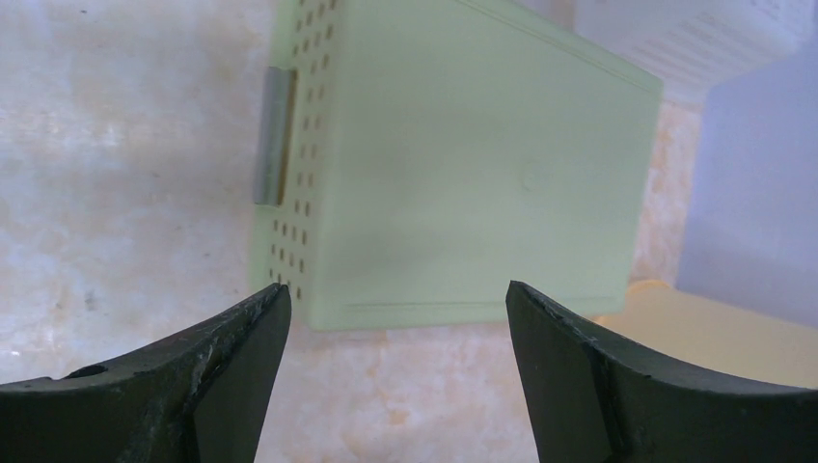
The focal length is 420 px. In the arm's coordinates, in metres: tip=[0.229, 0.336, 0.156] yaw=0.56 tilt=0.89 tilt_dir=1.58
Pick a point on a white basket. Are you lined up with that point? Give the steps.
White basket: pixel (699, 40)
Going straight down, the gripper lands at: (330, 261)
Gap right in the image ≈ 0.356 m
Gap up in the image ≈ 0.164 m
Image right, in the arm's axes = (cos(yaw), sin(yaw)) = (cos(0.56), sin(0.56)) = (0.847, 0.531)
Image up, in the arm's axes = (-sin(yaw), cos(yaw)) = (-0.531, 0.847)
Move = gap right × image right + gap up × image up = 0.356 × (0.847, 0.531) + 0.164 × (-0.531, 0.847) = (0.214, 0.328) m
Target = tip + move = (0.229, 0.336) + (0.214, 0.328) = (0.443, 0.664) m
Distance to move = √(0.214² + 0.328²) = 0.392 m
Lined up (within 0.02 m)? 0.392 ≥ 0.02, so no
